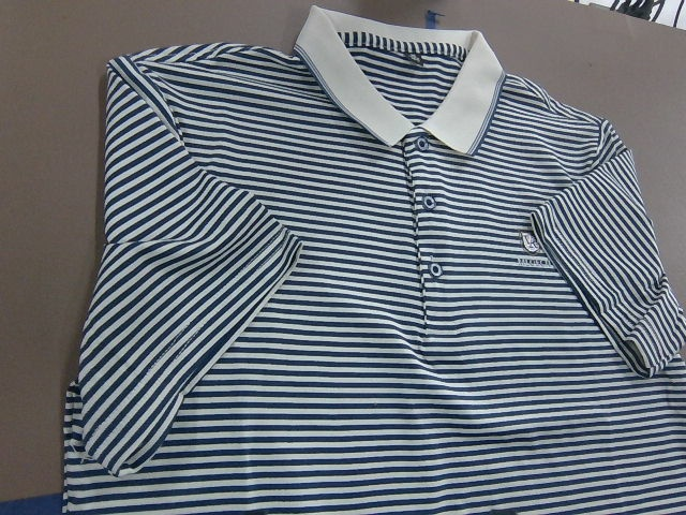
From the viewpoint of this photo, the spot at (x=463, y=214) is 38.1 cm away.
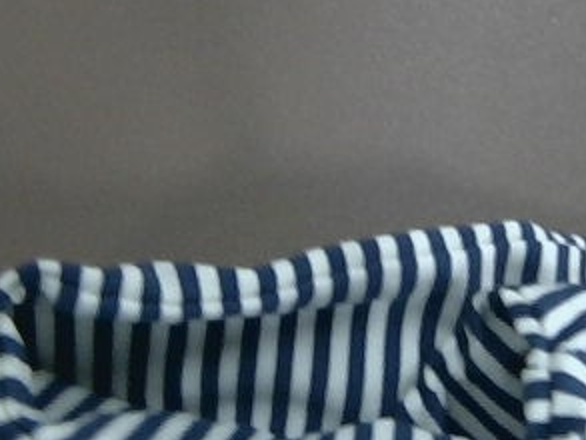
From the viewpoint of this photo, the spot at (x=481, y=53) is 20.3 cm away.
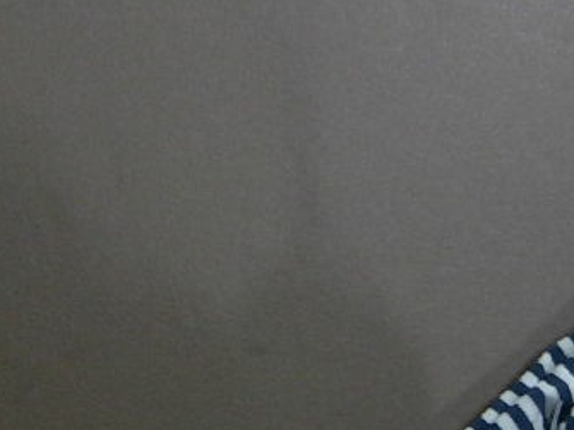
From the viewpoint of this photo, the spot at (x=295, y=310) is 17.0 cm away.
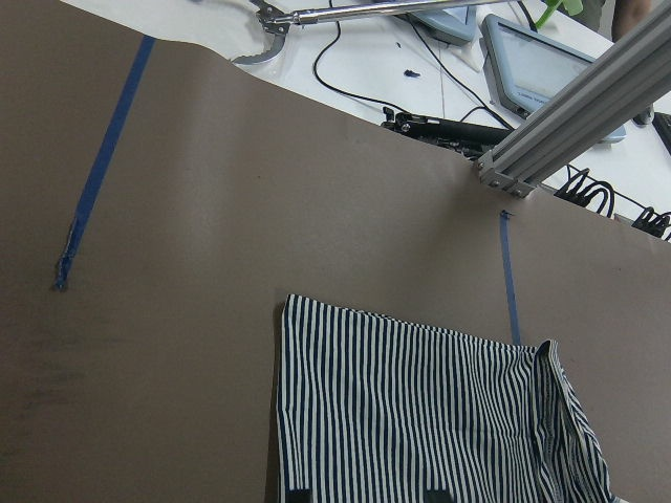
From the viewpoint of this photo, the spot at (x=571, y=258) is 57.2 cm away.
